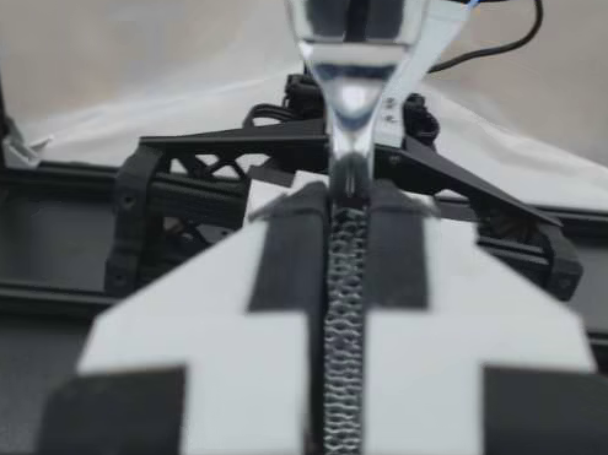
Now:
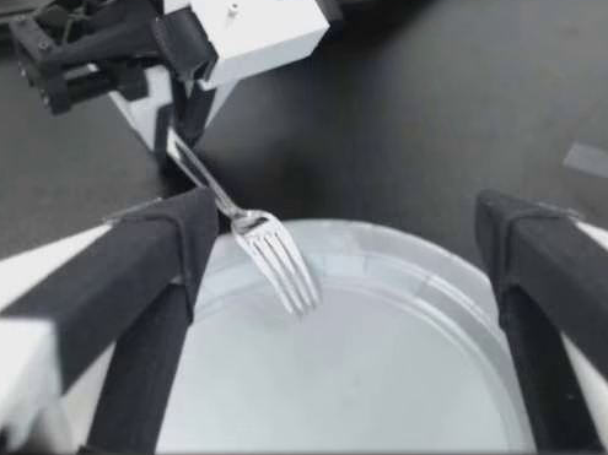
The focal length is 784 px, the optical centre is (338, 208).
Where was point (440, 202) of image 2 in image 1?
out of view
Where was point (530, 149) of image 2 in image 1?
out of view
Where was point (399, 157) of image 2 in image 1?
out of view
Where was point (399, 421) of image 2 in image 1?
out of view
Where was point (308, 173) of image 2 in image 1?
out of view
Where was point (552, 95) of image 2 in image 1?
out of view
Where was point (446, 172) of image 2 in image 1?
out of view
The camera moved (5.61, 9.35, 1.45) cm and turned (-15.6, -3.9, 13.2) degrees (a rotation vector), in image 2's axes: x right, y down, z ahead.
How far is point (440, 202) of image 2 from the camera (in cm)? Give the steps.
Same point in image 1: out of view, so can't triangulate
Estimated depth ≈ 45.0 cm
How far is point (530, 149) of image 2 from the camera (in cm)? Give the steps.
Same point in image 1: out of view, so can't triangulate
Estimated depth ≈ 47.1 cm
